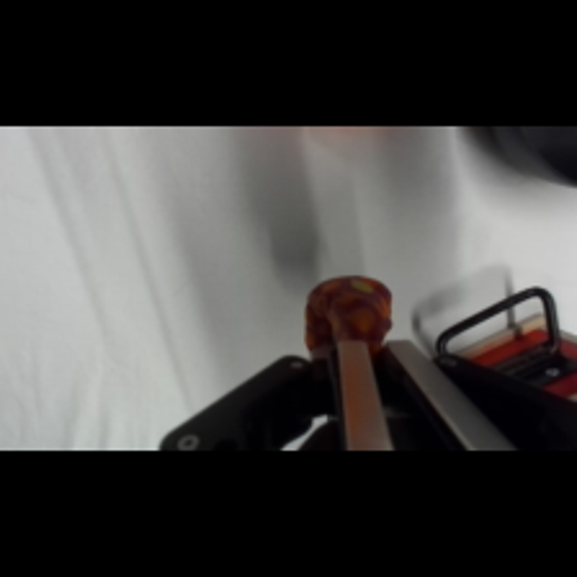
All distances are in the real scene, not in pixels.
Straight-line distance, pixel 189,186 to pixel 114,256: 0.090 metres.
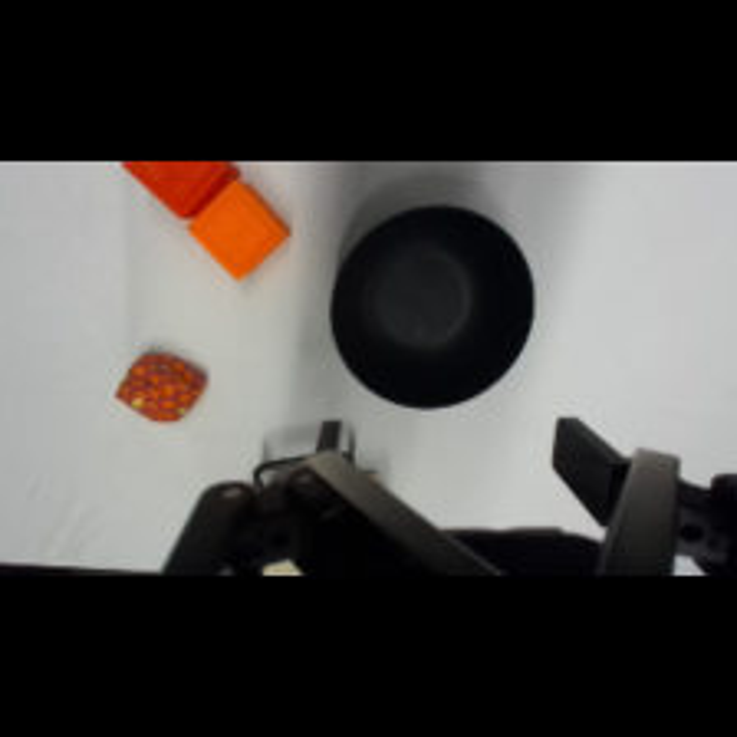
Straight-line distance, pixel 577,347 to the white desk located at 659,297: 0.096 metres.
